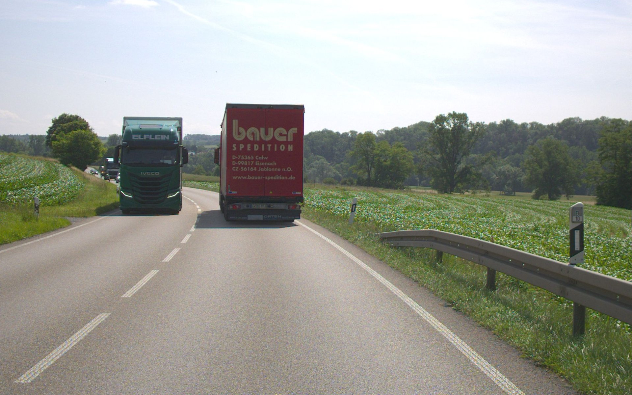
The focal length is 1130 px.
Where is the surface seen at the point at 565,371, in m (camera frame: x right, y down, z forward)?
(1.93, 1.36, 8.68)

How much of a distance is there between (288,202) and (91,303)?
74.5ft

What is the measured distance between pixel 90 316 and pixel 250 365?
3801mm

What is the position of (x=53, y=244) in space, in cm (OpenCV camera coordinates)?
(-588, 114, 2550)

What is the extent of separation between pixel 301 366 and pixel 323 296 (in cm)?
529

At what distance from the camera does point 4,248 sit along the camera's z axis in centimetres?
2401

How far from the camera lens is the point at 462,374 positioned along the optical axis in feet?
28.8

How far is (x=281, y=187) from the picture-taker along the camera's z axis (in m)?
36.0

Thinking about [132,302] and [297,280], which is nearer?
[132,302]

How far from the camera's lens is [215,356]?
9.60 metres

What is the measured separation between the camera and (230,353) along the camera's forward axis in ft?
31.7

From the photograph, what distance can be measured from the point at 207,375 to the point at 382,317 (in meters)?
4.02

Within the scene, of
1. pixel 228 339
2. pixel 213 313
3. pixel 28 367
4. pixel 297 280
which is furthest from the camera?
pixel 297 280

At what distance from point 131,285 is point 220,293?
5.61ft

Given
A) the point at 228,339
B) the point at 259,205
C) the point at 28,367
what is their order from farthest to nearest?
the point at 259,205
the point at 228,339
the point at 28,367

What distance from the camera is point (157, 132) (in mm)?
47526

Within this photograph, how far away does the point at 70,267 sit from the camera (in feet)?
61.7

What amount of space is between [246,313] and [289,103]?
23799mm

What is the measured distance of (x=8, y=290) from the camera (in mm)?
15138

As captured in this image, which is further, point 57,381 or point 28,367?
point 28,367

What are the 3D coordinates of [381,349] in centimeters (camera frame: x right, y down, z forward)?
(61, 139, 1012)

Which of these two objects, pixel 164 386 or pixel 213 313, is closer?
pixel 164 386

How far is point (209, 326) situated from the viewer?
1148cm
